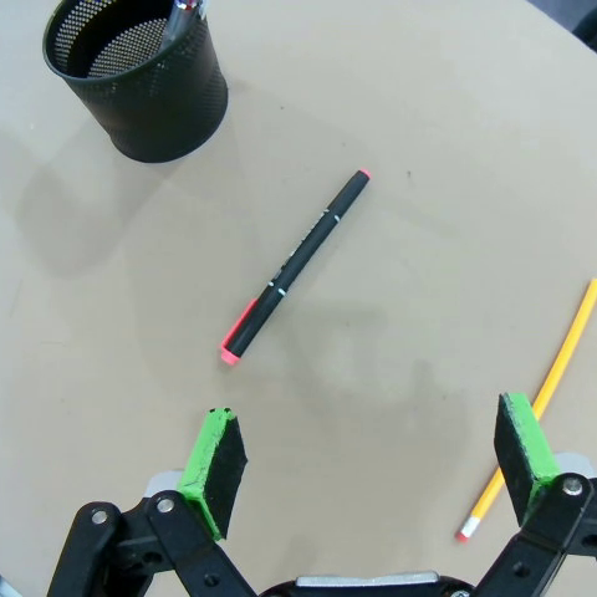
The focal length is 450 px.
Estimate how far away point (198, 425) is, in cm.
23.3
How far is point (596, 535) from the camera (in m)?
0.083
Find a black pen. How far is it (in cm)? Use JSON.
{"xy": [296, 264], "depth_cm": 24.1}
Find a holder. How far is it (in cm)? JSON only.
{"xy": [138, 75], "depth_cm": 15.8}
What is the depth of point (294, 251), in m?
0.248
